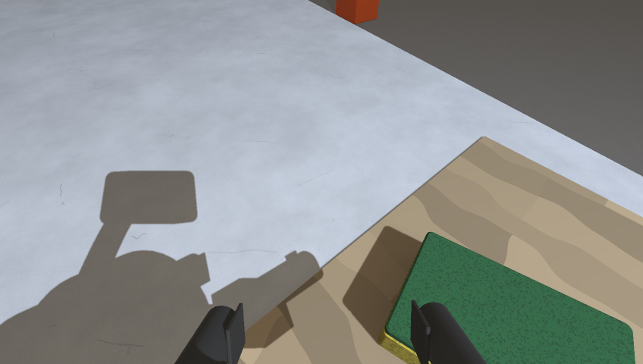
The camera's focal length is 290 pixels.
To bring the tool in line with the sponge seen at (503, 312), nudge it right.
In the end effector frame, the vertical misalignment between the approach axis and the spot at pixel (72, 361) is 5 cm down.
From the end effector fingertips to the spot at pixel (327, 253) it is 9 cm.
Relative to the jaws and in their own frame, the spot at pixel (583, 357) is 11 cm to the right, 3 cm down and 2 cm forward.
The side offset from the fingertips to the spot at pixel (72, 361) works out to 13 cm to the left.
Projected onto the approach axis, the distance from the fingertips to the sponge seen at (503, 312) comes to 4 cm.
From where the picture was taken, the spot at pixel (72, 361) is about 15 cm away.
